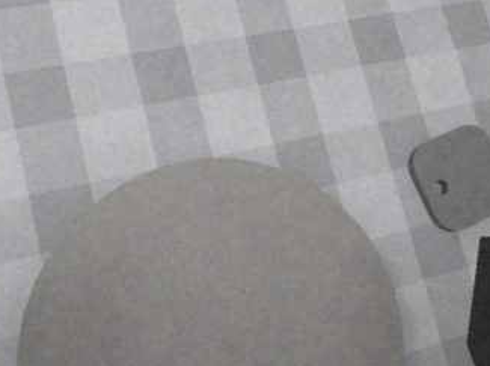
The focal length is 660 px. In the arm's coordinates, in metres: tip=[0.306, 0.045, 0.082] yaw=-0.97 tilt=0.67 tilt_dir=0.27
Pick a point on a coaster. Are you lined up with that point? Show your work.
Coaster: pixel (211, 312)
Spot straight below the gripper: (183, 298)
Error right in the image: about 0.006 m
Error up in the image: about -0.003 m
Image right, in the arm's axes = (cos(yaw), sin(yaw)) = (cos(-0.97), sin(-0.97)) = (0.565, -0.825)
Image up, in the arm's axes = (-sin(yaw), cos(yaw)) = (0.825, 0.565)
Move = error right * image right + error up * image up = 0.006 * (0.565, -0.825) + (-0.003) * (0.825, 0.565) = (0.001, -0.007) m
New position = tip + move = (0.306, 0.045) + (0.001, -0.007) = (0.307, 0.038) m
Distance to move = sqrt(0.001^2 + (-0.007)^2) = 0.007 m
Lined up (within 0.02 m)? 0.007 < 0.02, so yes
